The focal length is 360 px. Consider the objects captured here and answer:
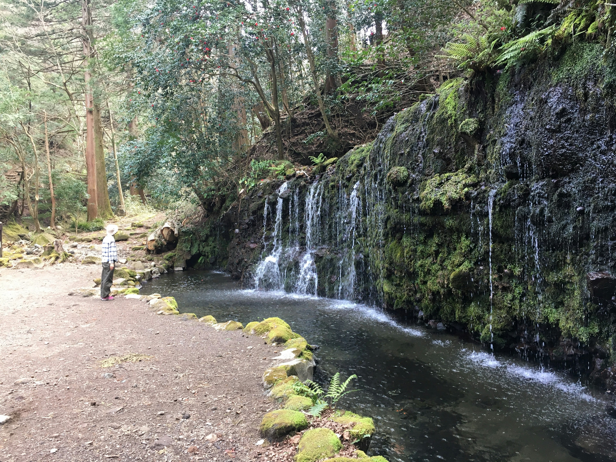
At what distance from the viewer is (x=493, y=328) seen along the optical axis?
6402 mm

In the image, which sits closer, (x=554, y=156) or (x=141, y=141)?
(x=554, y=156)

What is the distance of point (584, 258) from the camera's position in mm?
5285

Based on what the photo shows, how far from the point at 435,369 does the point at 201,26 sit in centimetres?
1084

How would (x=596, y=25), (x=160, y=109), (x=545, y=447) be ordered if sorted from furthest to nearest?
1. (x=160, y=109)
2. (x=596, y=25)
3. (x=545, y=447)

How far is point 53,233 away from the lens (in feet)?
63.4

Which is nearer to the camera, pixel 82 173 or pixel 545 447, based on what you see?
pixel 545 447

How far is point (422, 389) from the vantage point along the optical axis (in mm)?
5273

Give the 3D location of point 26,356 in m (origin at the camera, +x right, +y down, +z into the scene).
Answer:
(-4.04, 1.80, 5.22)

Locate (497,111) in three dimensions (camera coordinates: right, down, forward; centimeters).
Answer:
(350, -221, 672)

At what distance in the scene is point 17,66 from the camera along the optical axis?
2012 cm

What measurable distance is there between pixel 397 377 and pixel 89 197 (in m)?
22.1

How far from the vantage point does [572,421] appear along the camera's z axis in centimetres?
439

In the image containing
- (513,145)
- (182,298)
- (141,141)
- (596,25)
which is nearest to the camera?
(596,25)

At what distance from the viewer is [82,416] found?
3.63m

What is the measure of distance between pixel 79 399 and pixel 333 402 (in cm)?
279

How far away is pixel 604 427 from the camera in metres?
4.25

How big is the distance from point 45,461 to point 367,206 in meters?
8.51

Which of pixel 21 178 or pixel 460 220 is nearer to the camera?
pixel 460 220

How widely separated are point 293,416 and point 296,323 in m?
4.98

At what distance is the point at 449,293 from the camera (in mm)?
7336

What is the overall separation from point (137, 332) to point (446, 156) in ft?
22.9

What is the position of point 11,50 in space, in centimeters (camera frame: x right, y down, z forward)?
(-1576, -958, 1931)
